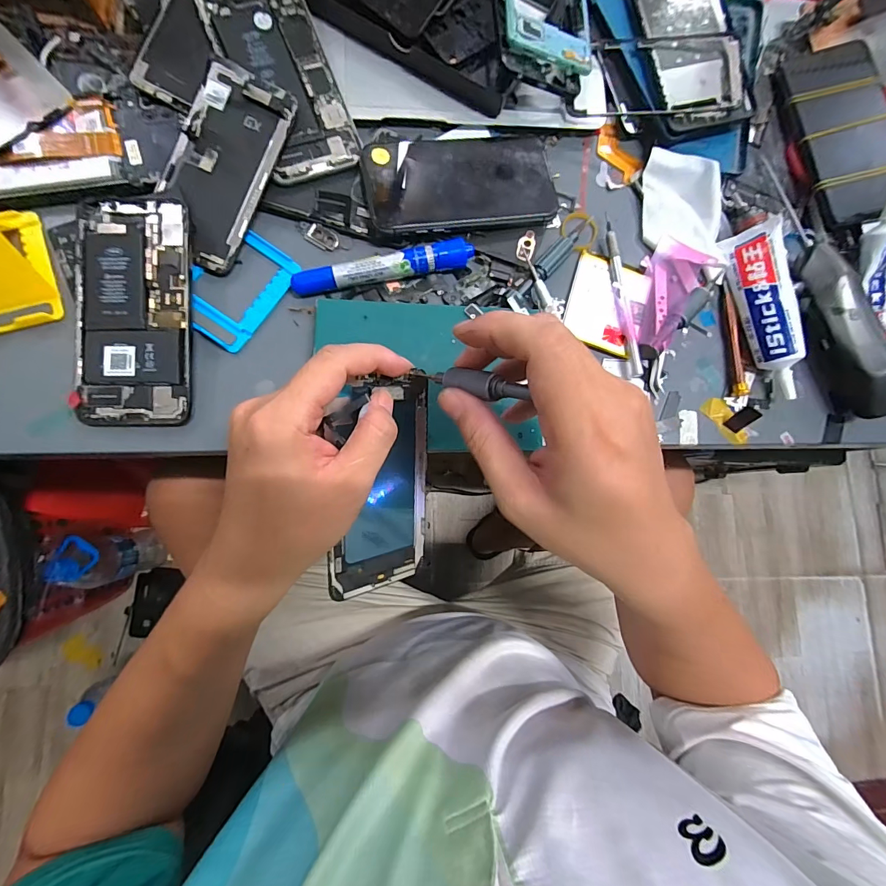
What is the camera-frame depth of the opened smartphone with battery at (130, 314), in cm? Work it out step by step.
Edges: (130, 202), (130, 427)
True size parallel to the image plane ≈ 15.5 cm
Size in the image = 427 - 202 = 225 px
Focal length ≈ 400 px
Depth = focal length · true size / size in the image = 400 · 15.5 / 225 = 27.6 cm
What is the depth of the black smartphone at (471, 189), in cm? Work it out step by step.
Edges: (364, 194), (550, 173)
True size parallel to the image plane ≈ 14.6 cm
Size in the image = √((550 - 364)² + (194 - 173)²) = 187 px
Depth = focal length · true size / size in the image = 400 · 14.6 / 187 = 31.2 cm
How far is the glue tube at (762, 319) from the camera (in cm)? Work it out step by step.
Edges: (755, 225), (788, 400)
True size parallel to the image plane ≈ 14.3 cm
Size in the image = √((788 - 755)² + (400 - 225)²) = 178 px
Depth = focal length · true size / size in the image = 400 · 14.3 / 178 = 32.1 cm
